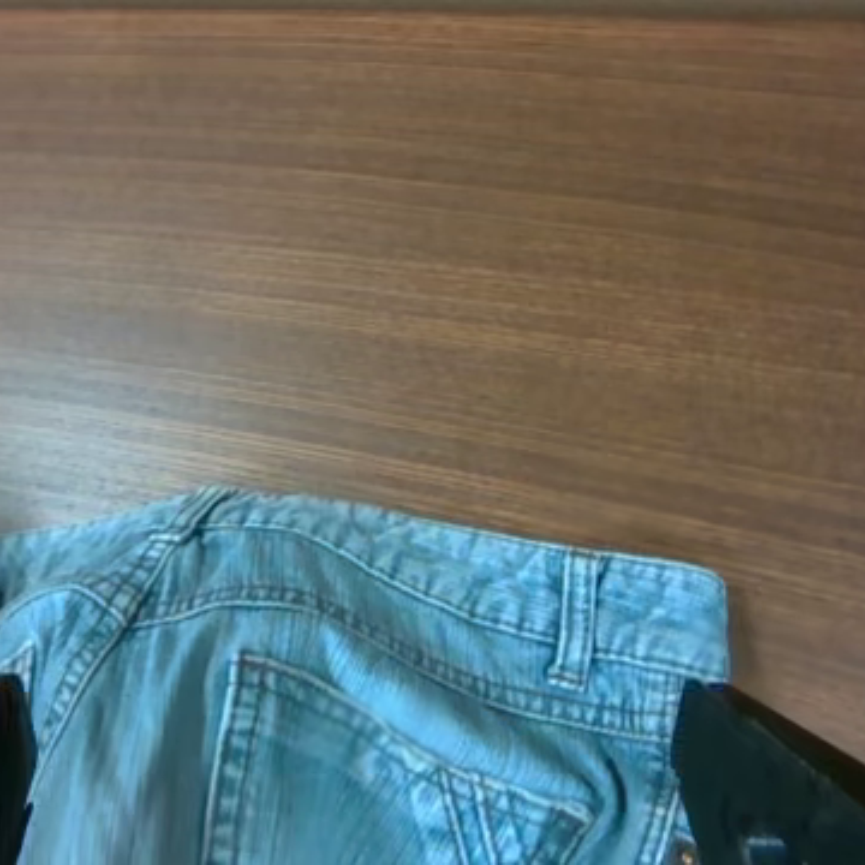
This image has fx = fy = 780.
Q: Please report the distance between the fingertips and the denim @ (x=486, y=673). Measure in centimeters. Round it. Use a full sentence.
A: From the end effector fingertips to the denim it is 20 cm.
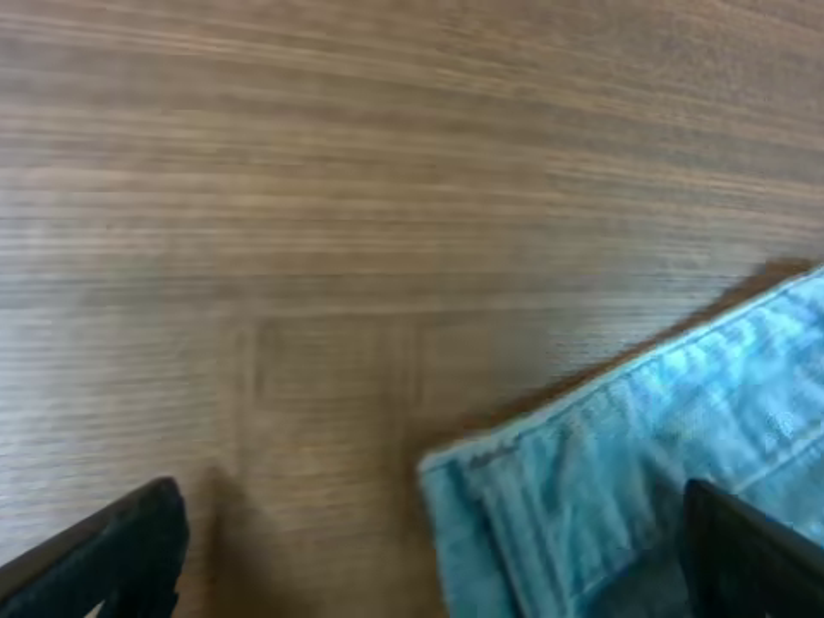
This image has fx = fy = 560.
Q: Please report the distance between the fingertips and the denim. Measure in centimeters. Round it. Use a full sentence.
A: From the end effector fingertips to the denim it is 13 cm.
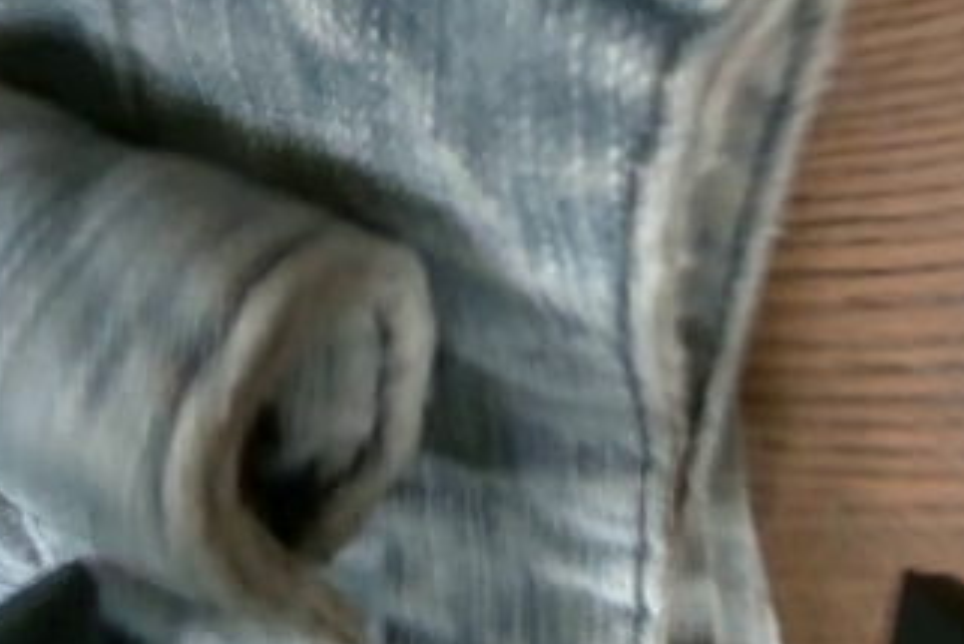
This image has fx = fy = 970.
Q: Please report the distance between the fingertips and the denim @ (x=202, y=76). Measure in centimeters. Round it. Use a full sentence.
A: From the end effector fingertips to the denim @ (x=202, y=76) it is 6 cm.
